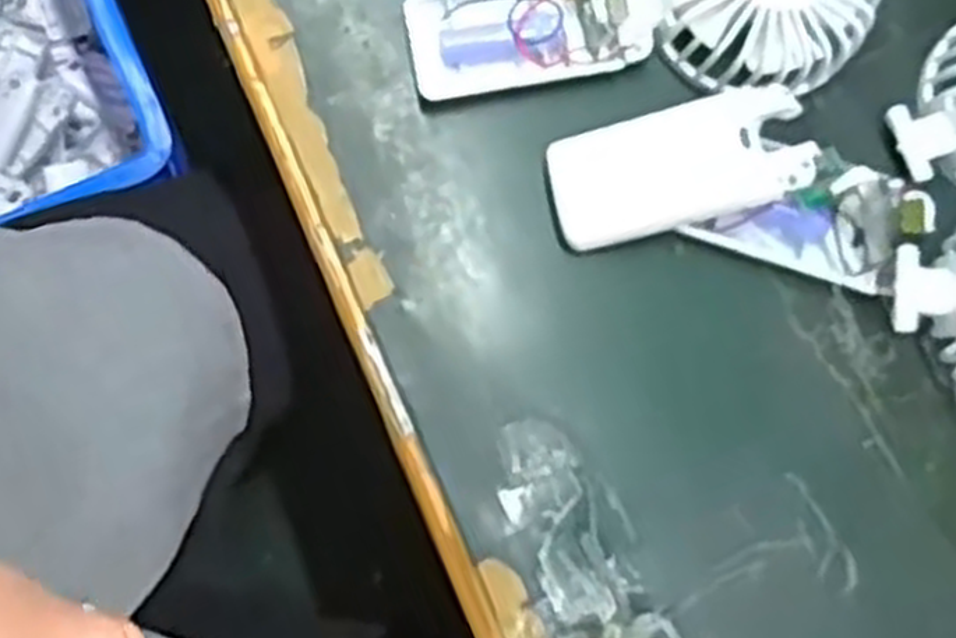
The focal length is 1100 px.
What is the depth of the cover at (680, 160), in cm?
41.6
